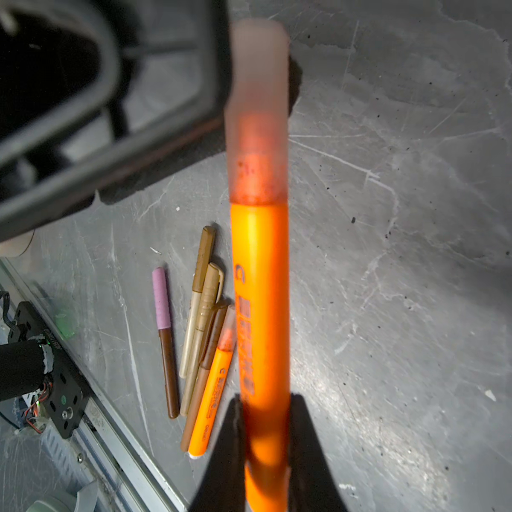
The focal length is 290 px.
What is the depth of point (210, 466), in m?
0.07
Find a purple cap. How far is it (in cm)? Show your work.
Position in the image: (160, 297)
Edge pixels: (158, 267), (164, 328)
Apparent size = √((164 - 158)² + (328 - 267)²) = 61 px
True size ≈ 5.9 cm
Distance = focal length × true size / apparent size = 290 × 5.9 / 61 = 28.0 cm
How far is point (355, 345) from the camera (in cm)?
20.8
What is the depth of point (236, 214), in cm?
7.3
